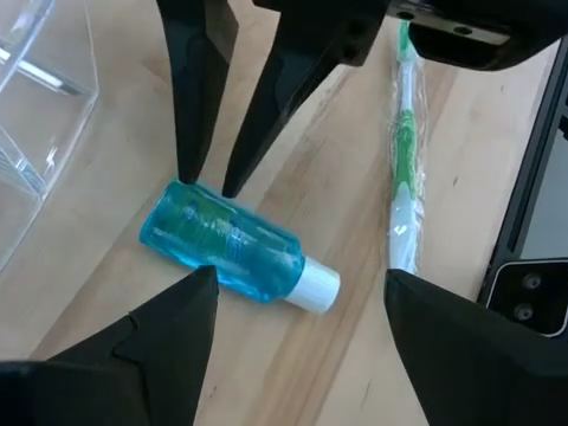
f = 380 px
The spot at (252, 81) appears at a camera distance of 211 mm.
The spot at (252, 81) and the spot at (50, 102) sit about 101 mm from each other.
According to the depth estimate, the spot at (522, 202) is 260 mm from the camera.
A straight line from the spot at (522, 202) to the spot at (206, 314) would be 246 mm long.
